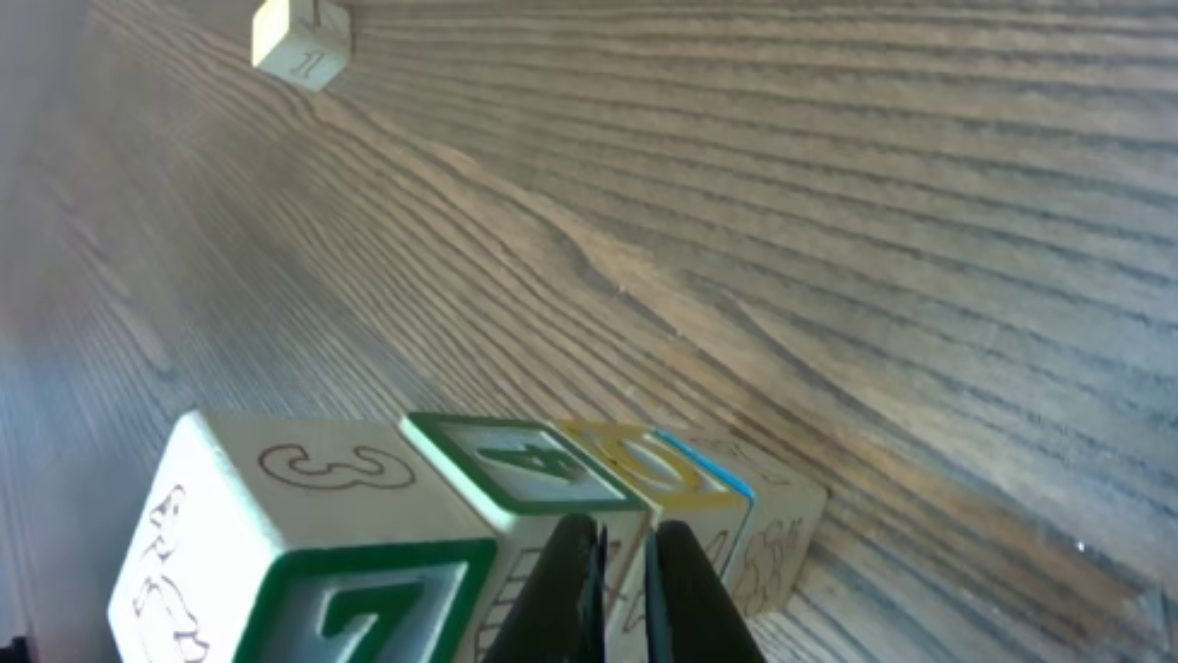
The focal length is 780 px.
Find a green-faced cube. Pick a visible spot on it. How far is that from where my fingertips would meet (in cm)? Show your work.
Where the fingertips would meet: pixel (646, 558), depth ≈ 9.5 cm
Green-faced cube: pixel (309, 560), depth ≈ 7.8 cm
Ahead = object depth - fingertip depth = 7.8 - 9.5 = -1.7 cm
Right of the fingertips ≈ -3.4 cm
Down from the fingertips ≈ -0.6 cm
Total distance = sqrt(ahead^2 + right^2 + down^2) = sqrt((-1.7)^2 + (-3.4)^2 + (-0.6)^2) = 3.8 cm
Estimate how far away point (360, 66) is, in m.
0.340
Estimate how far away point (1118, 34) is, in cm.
15.0
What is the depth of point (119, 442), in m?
0.430
